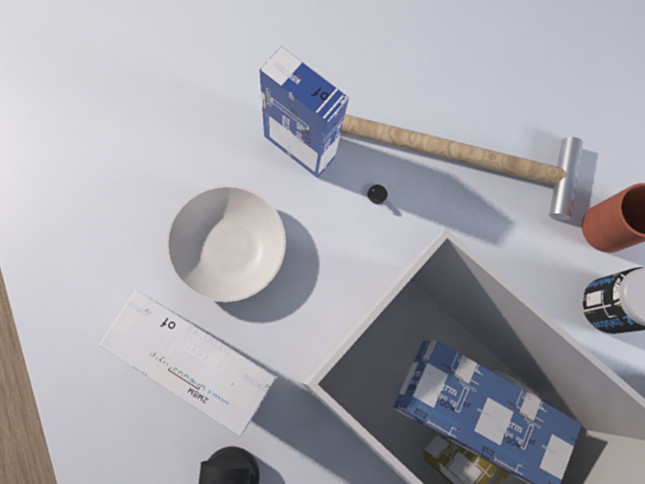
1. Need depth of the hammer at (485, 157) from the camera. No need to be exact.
82 cm
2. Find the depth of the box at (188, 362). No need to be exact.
57 cm
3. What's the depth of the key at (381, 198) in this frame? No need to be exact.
83 cm
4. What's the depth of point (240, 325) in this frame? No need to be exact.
78 cm
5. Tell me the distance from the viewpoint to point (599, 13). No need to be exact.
91 cm
